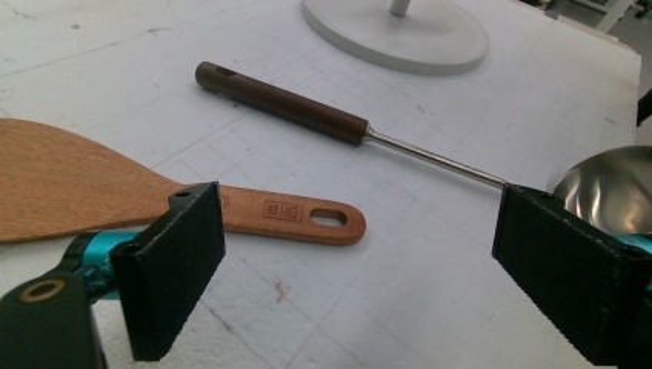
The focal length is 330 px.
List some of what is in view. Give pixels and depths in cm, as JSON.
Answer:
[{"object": "brown-handled steel ladle", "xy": [280, 103], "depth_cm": 22.5}, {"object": "wooden spatula", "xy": [68, 180], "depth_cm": 16.6}]

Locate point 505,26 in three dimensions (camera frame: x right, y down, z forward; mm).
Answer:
(231, -203, 428)

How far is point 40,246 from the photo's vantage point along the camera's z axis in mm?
149

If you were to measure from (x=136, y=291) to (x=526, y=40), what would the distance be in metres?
0.491

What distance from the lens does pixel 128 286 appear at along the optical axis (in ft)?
0.205

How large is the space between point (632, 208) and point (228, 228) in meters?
0.222

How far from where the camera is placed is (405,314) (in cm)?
15.9

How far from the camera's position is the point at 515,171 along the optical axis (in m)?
0.244

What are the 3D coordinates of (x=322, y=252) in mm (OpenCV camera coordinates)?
(-2, 35, 172)

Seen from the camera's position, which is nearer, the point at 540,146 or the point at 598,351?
the point at 598,351

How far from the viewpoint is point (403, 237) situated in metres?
0.188

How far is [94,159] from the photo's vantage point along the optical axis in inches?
6.94

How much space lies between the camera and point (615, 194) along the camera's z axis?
19.7 centimetres

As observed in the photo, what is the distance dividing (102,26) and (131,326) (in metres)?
0.294

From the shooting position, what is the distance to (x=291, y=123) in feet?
0.764

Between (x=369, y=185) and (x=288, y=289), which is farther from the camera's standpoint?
(x=369, y=185)

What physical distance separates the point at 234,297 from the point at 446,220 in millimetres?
128
